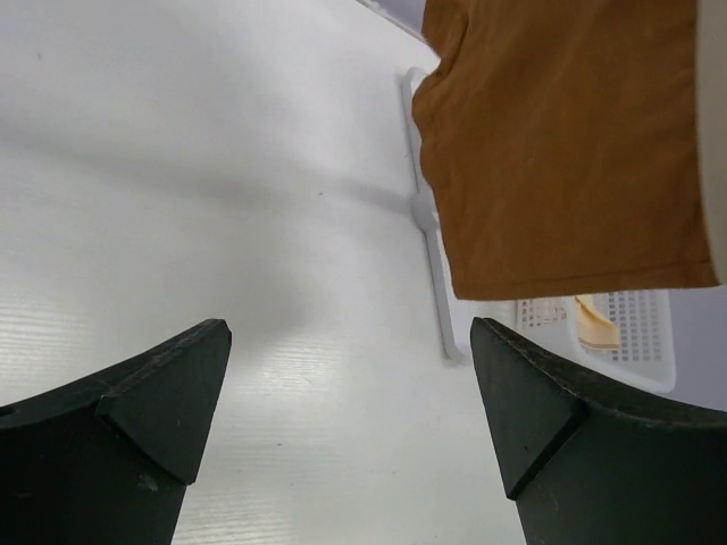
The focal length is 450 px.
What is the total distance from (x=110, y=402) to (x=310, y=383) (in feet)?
1.085

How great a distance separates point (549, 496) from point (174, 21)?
0.472m

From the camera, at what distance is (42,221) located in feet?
1.025

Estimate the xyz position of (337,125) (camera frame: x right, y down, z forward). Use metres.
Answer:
(-0.032, -0.170, 0.492)

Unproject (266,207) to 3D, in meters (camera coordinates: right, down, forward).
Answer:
(-0.095, -0.067, 0.419)

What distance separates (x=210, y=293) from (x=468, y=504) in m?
0.356

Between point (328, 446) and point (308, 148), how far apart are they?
29.5cm

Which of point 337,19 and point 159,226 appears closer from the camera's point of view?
point 159,226

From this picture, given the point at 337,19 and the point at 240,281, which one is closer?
the point at 240,281

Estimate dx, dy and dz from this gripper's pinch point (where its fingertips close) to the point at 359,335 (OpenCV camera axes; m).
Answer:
(-0.001, 0.041, 0.299)

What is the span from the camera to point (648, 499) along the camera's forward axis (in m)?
0.061

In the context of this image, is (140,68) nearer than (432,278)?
Yes

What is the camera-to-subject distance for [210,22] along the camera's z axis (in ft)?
1.395

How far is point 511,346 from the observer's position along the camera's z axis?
113 mm

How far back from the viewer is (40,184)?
31.6 cm

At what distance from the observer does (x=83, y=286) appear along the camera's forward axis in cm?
31.8

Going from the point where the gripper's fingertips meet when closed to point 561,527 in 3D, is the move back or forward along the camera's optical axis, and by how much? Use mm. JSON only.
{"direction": "back", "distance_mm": 63}

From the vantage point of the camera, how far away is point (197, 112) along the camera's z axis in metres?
0.397

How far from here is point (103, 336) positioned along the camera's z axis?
319 millimetres

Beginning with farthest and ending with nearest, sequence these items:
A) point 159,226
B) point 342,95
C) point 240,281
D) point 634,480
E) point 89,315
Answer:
1. point 342,95
2. point 240,281
3. point 159,226
4. point 89,315
5. point 634,480

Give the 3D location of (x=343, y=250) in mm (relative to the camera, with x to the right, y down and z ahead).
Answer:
(-24, -29, 460)

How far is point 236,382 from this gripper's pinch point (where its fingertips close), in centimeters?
25.0

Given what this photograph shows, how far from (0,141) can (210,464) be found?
0.278 meters

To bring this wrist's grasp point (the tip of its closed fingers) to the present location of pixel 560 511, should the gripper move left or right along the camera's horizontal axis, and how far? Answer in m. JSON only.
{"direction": "right", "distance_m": 0.043}

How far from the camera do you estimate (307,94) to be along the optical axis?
47.5 cm

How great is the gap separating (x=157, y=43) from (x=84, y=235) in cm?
18.9

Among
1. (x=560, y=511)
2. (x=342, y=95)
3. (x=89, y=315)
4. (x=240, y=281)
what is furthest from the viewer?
(x=342, y=95)
